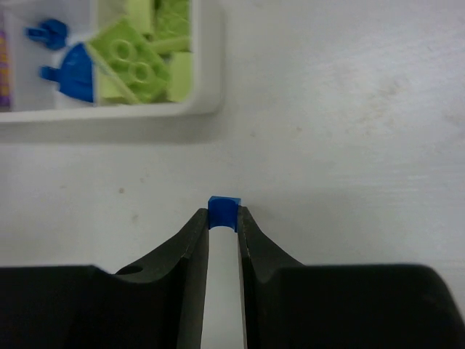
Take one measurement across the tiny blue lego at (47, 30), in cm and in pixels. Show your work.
True span ≈ 2.2 cm
Edge pixels: (42, 42), (54, 19)
Span in the image = √((54 − 42)² + (42 − 19)²) = 26 px
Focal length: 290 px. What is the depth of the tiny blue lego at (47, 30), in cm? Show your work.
Depth = focal length × true span / span in the image = 290 × 2.2 / 26 = 24.5 cm
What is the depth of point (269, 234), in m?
0.22
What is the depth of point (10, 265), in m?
0.32
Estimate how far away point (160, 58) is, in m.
0.19
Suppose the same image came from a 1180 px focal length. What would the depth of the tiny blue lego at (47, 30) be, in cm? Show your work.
Depth = focal length × true span / span in the image = 1180 × 2.2 / 26 = 99.8 cm
